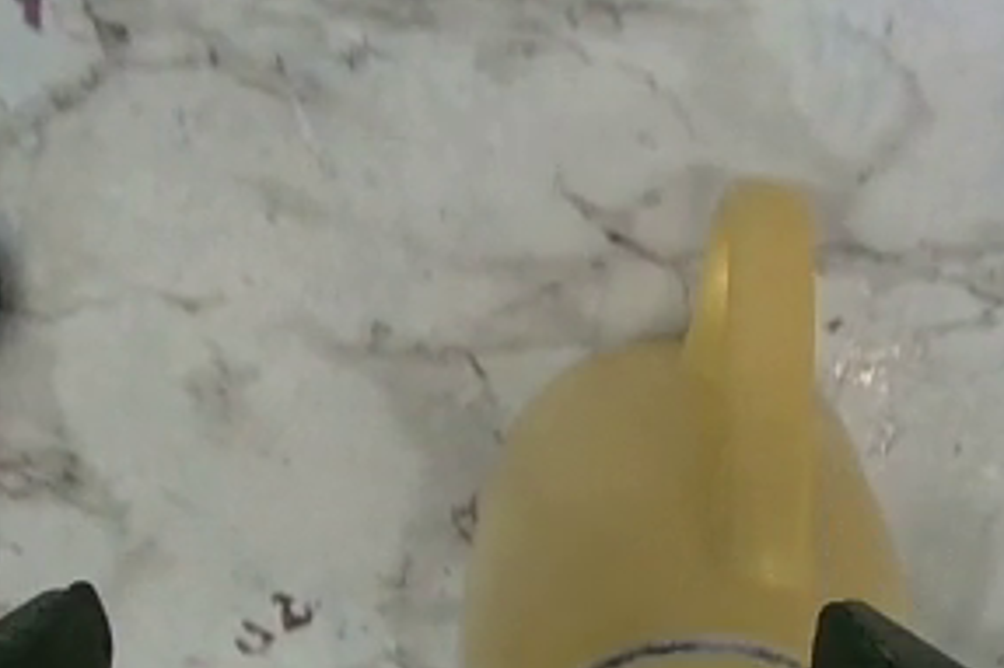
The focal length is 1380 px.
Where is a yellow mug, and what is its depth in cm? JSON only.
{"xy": [680, 624], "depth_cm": 18.5}
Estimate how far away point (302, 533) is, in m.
0.30
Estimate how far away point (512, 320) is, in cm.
27.7
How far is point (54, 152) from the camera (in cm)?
27.3
